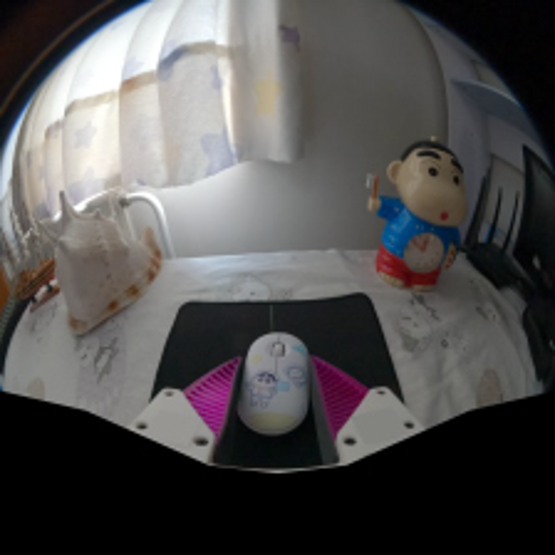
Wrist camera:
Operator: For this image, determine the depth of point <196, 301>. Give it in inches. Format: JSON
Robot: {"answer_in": 10.7}
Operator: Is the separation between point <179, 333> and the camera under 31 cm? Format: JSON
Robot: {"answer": true}
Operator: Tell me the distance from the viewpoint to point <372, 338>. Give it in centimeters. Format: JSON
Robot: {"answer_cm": 22.3}
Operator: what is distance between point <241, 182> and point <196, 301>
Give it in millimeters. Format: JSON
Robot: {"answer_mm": 375}
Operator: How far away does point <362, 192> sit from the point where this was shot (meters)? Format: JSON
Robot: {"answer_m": 0.542}
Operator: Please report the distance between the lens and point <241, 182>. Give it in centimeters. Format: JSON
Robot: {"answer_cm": 52.3}
